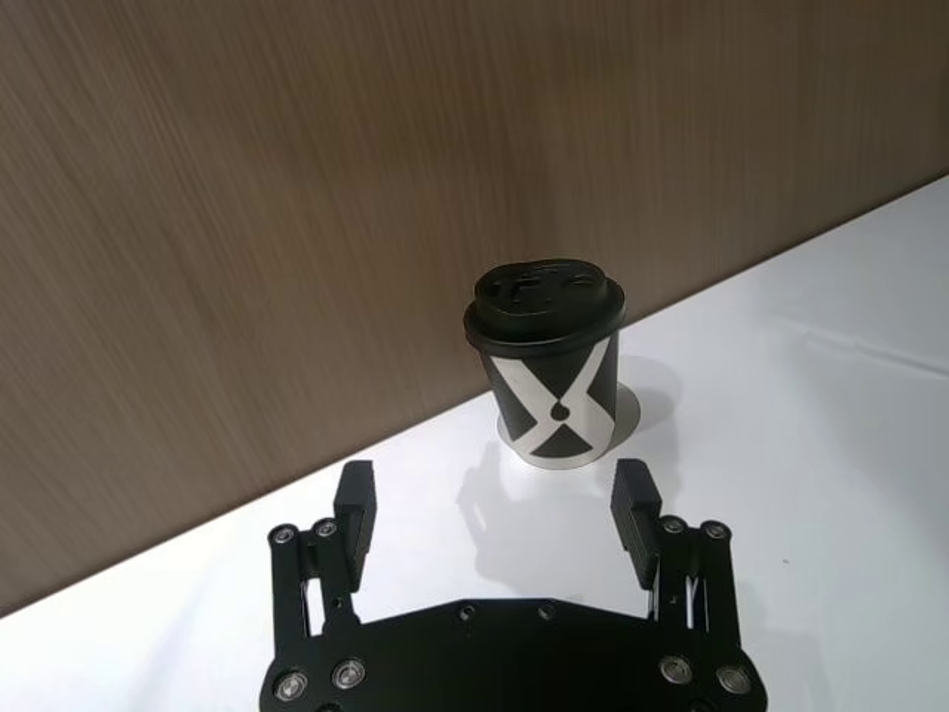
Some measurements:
[INFO] width across the cup: 7.1 cm
[INFO] distance camera to the cup: 29.3 cm
[INFO] max dimension of the cup: 12.1 cm
